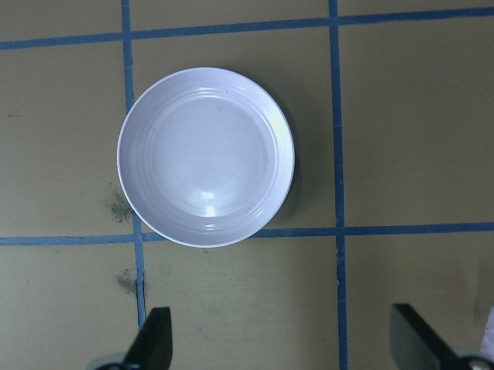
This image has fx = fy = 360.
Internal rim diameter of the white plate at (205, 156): 189mm
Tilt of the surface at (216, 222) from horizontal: 25 degrees
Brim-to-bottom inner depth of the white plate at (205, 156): 23mm
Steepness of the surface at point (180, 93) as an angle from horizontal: 33 degrees
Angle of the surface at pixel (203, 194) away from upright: 89 degrees
